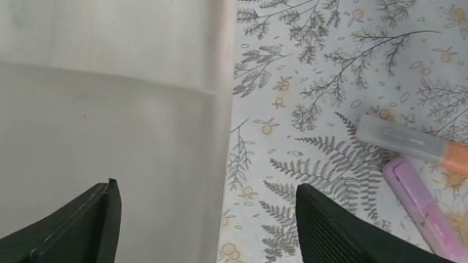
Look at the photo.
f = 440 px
Q1. What's the left-right separation from the fingertips to the pink-capped marker @ (410, 189)?
1. left 170 millimeters
2. right 170 millimeters
A1. 2

Q2. What's the left-right separation from the fingertips to the highlighter @ (383, 133)?
1. left 149 millimeters
2. right 149 millimeters
A2. 2

Q3. Camera distance of the pink-capped marker @ (410, 189)?
1. 213 millimeters
2. 122 millimeters
3. 371 millimeters
A3. 3

